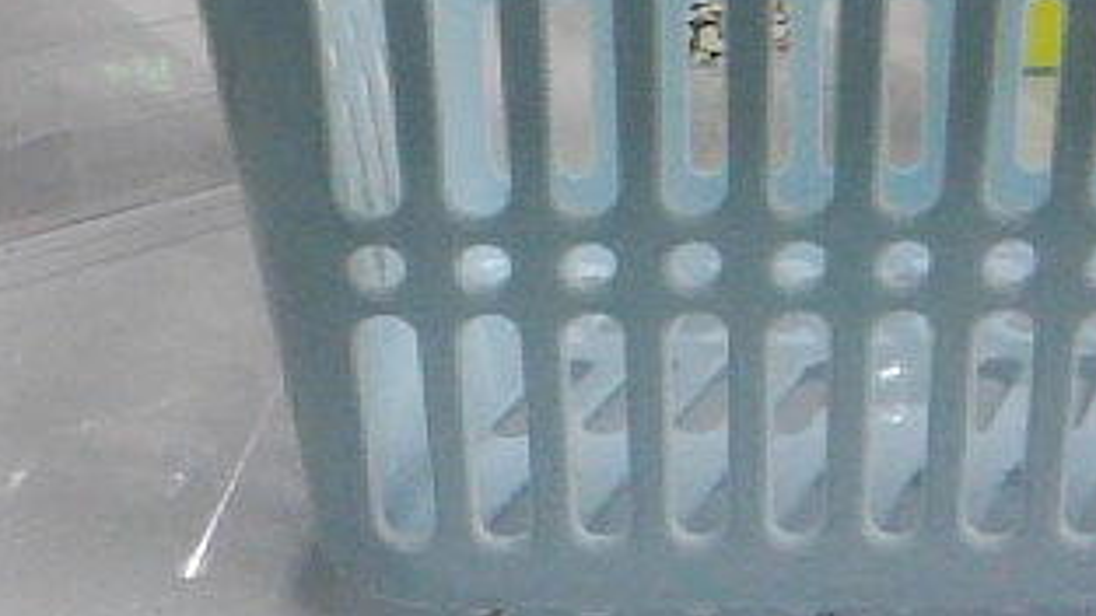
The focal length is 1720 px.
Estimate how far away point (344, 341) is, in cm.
31.9
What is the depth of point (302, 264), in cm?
31.4
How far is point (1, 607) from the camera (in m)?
0.36
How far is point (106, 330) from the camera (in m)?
0.47
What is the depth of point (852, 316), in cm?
31.5
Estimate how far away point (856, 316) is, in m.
0.32
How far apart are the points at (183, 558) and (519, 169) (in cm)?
14.5
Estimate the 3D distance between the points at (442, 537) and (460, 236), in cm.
6.8
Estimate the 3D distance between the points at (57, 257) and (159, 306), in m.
0.05
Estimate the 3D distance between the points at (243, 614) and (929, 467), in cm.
14.9
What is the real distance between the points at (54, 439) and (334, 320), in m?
0.15
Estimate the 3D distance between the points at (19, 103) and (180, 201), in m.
0.13
